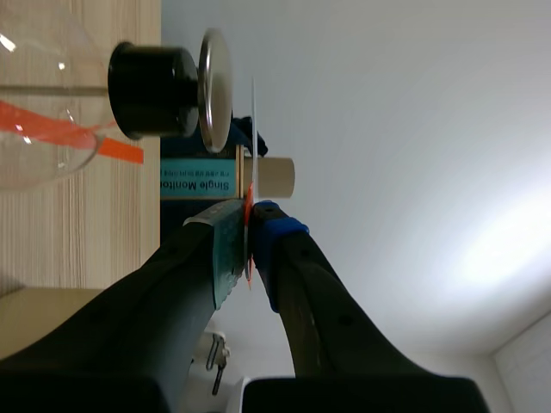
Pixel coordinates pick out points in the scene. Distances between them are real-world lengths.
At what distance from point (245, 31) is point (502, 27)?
2.239 ft

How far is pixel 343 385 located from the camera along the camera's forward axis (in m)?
0.043

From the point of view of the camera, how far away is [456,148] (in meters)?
1.138

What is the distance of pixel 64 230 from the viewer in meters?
0.282

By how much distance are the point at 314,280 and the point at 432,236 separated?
1546mm

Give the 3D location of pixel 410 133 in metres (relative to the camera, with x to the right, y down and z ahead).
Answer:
(0.425, -0.233, 1.102)

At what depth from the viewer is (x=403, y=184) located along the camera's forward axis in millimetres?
1259

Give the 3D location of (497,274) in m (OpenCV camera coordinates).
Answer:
(1.089, 0.350, 1.674)

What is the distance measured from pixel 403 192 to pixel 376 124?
0.334 m

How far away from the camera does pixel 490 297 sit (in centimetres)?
184.2

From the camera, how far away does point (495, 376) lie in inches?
93.84

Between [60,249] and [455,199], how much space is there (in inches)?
52.92

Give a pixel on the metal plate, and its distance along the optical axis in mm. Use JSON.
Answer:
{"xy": [214, 90], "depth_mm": 135}

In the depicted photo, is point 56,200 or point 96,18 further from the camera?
point 96,18

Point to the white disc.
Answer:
(254, 120)

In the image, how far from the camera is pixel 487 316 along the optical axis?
79.06 inches

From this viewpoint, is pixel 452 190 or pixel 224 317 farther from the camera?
pixel 224 317

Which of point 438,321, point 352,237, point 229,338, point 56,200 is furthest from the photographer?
point 229,338

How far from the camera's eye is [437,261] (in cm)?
160.9
